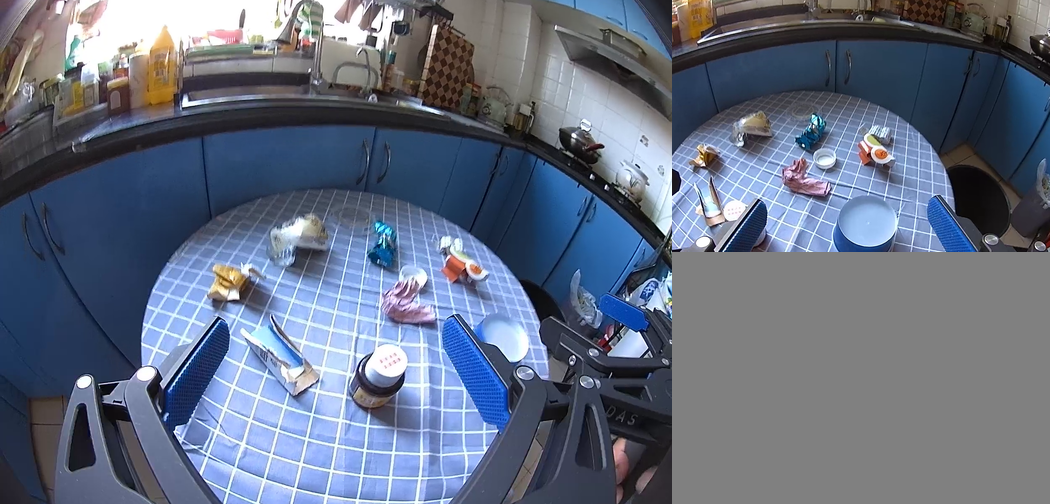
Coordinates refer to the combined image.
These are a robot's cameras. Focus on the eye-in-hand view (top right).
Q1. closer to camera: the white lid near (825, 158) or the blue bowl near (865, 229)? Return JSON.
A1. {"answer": "blue bowl"}

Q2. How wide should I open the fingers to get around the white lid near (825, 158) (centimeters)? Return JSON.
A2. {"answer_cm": 4.2}

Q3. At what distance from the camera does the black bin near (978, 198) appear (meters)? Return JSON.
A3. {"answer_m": 0.479}

